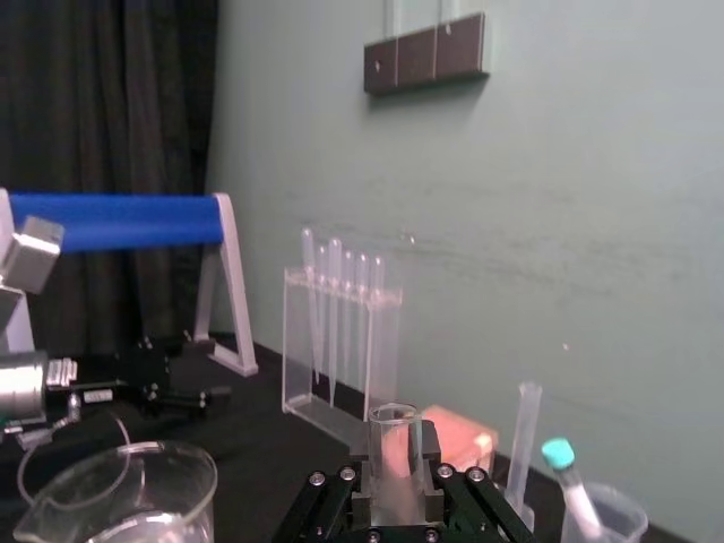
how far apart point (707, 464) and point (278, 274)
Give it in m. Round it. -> Somewhere around 0.98 m.
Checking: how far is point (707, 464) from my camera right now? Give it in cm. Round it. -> Its depth is about 59 cm.
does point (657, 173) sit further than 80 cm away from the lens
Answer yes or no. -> no
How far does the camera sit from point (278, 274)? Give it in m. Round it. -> About 1.23 m from the camera.
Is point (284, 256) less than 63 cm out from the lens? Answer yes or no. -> no
